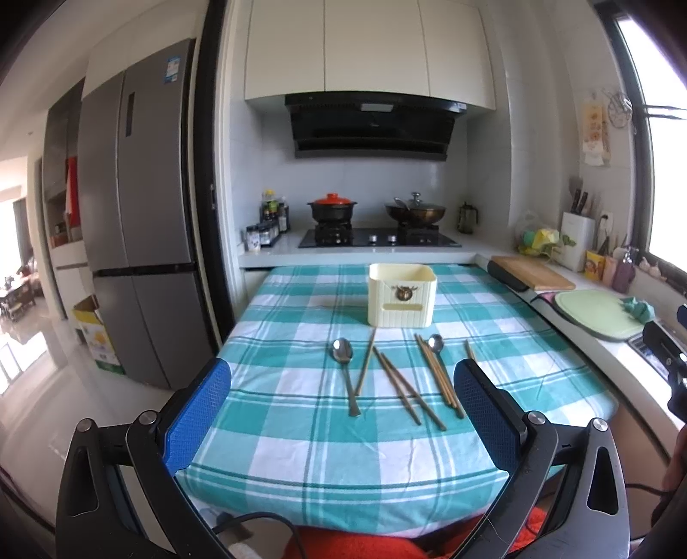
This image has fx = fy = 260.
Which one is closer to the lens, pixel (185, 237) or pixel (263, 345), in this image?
pixel (263, 345)
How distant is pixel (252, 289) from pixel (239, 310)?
roughly 108 millimetres
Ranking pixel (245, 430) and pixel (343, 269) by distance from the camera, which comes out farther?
pixel (343, 269)
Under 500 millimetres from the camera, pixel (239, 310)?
no
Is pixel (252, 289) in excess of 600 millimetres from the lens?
yes
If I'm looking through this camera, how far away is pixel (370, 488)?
roughly 266 millimetres
